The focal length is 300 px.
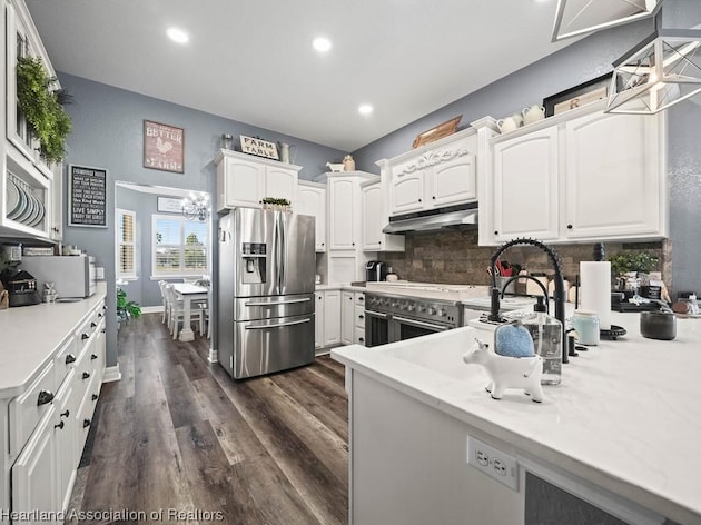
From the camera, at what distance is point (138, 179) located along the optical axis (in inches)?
131

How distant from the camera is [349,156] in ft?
15.1

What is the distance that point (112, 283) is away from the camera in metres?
3.25

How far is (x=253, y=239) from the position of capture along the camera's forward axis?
3219 mm

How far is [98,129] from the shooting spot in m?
3.11

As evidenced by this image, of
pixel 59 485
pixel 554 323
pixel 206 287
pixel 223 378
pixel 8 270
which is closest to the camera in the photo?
pixel 554 323

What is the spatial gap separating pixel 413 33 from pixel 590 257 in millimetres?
2300

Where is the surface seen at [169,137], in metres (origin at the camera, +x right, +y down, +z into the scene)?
(-2.06, -1.43, 3.48)

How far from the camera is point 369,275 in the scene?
4.20m

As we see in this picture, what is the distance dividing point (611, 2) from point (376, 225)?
2854mm

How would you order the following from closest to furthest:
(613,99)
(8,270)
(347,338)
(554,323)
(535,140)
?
(554,323)
(613,99)
(8,270)
(535,140)
(347,338)

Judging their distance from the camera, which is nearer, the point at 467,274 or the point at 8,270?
the point at 8,270

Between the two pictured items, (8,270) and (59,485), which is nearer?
(59,485)

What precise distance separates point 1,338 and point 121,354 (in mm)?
3311

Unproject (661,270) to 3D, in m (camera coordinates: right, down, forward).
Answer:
(2.11, 0.06, 2.05)

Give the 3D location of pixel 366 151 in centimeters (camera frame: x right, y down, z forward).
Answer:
(26, -174, 478)

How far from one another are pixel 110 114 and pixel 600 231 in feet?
15.0

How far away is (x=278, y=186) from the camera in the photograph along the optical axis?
12.6 ft

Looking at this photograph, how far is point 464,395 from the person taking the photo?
2.29 ft

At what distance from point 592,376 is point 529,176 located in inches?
86.0

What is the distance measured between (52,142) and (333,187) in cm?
289

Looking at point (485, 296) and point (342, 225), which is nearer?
point (485, 296)

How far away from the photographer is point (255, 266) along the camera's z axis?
325cm
